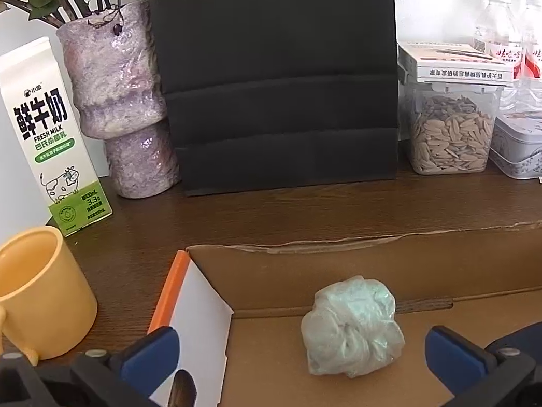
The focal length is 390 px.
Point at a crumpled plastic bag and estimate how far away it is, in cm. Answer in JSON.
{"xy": [352, 334], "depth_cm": 21.6}
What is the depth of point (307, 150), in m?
0.424
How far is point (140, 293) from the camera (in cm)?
32.5
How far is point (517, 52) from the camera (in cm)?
40.9
